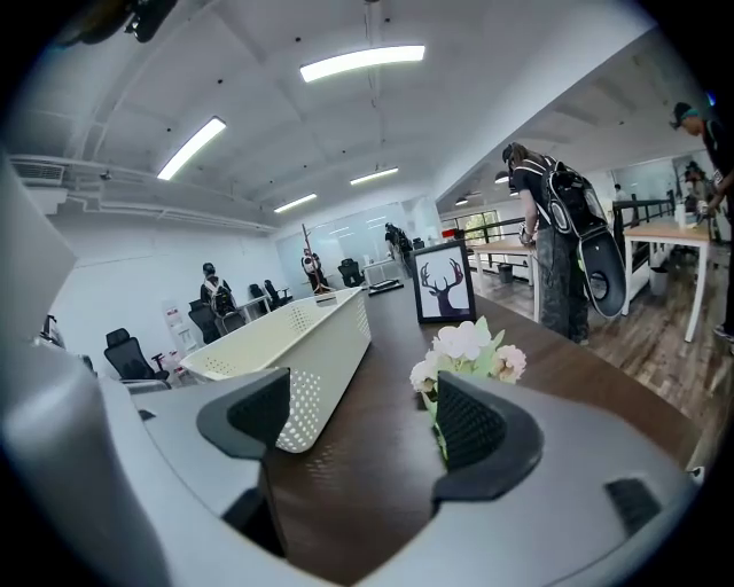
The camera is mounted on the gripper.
| closest to lens, pixel 367,210 or pixel 434,433 | pixel 434,433 |
| pixel 453,173 depth value (centimeters) | 336 |
| farther from camera (pixel 295,133 vs pixel 303,382) | pixel 295,133 |
